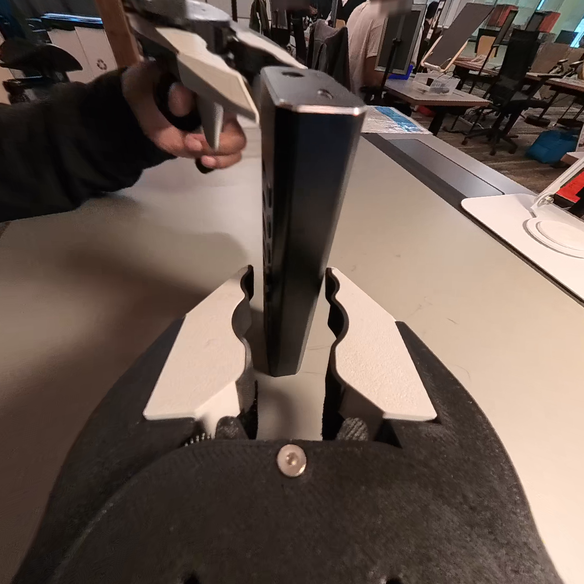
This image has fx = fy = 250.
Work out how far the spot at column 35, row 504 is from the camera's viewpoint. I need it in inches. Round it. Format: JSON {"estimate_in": 5}
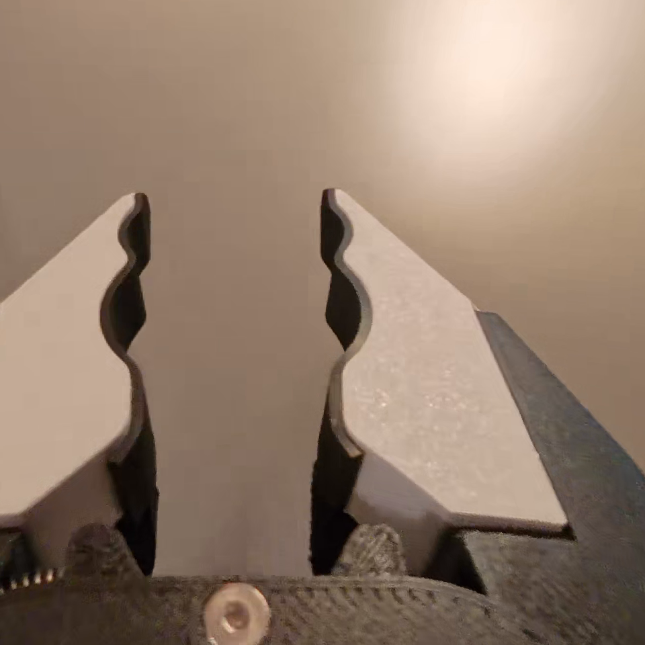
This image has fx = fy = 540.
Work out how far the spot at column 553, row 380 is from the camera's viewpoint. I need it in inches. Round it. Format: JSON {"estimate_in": 3}
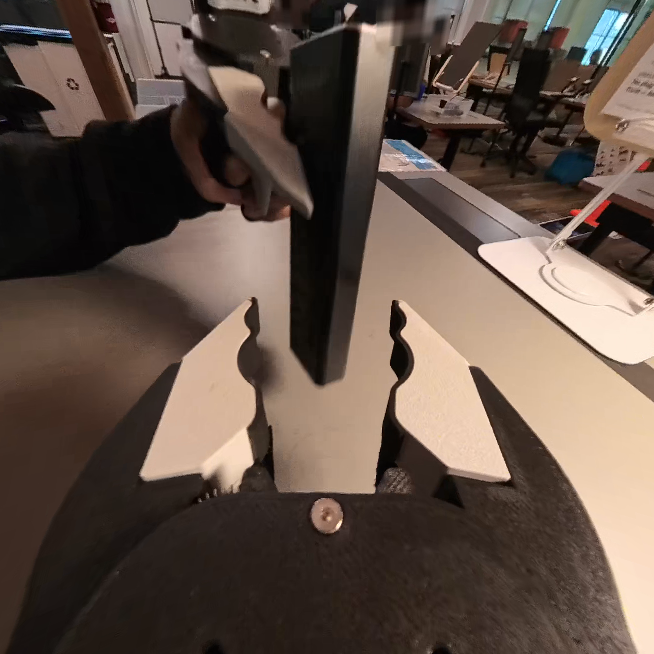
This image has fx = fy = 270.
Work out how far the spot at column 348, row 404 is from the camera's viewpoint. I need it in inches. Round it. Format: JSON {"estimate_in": 9}
